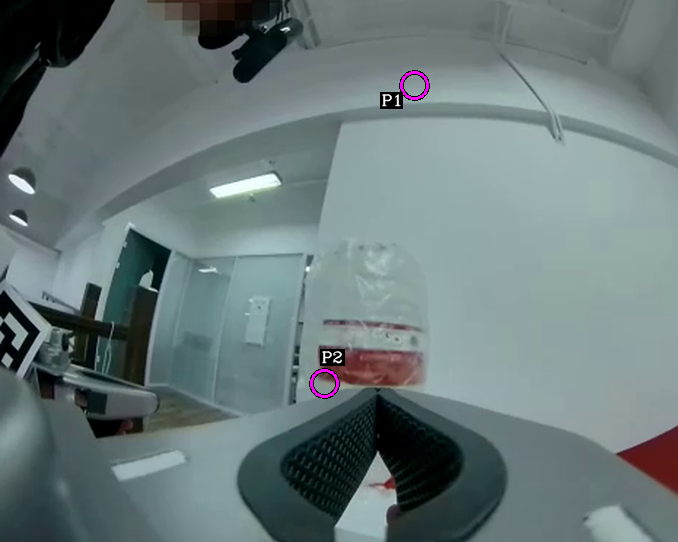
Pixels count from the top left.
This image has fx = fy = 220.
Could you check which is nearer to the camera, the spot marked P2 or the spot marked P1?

The spot marked P2

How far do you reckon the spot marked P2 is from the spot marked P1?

1203 millimeters

